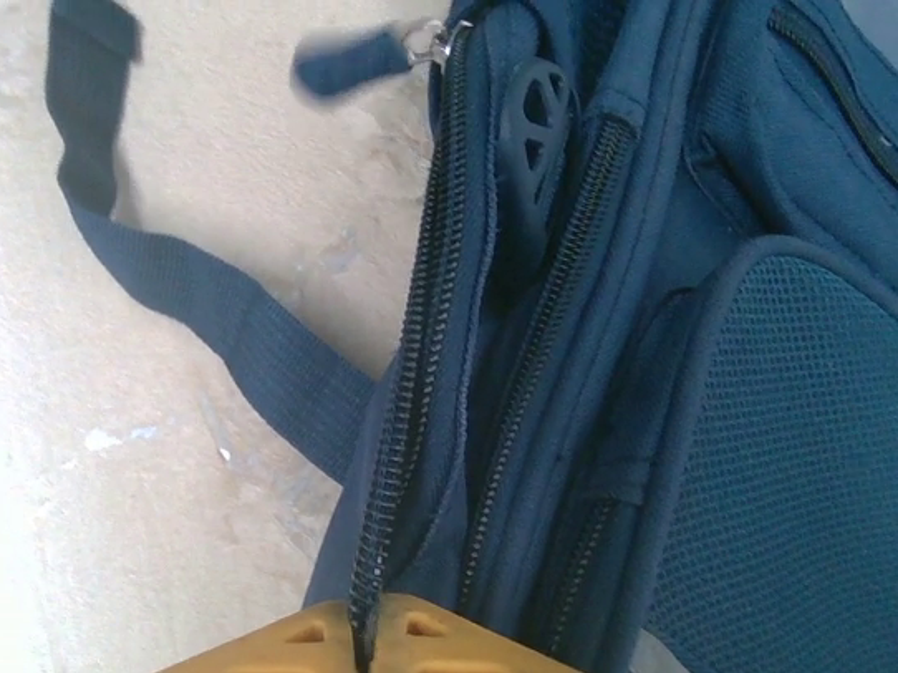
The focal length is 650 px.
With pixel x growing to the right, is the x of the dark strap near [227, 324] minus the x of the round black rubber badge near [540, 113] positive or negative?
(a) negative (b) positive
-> a
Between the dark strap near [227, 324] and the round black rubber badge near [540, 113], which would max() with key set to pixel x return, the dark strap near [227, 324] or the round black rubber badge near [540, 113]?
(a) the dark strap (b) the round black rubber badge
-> b
